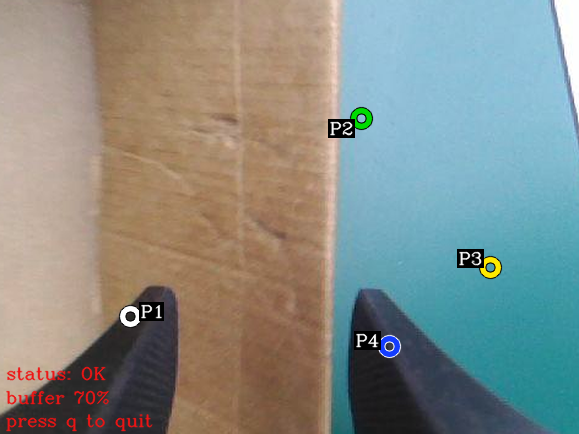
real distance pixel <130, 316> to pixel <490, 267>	20 centimetres
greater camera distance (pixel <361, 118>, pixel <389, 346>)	Pixel <361, 118>
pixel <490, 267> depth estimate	27 centimetres
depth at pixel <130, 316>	10 centimetres
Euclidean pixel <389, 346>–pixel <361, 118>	17 centimetres
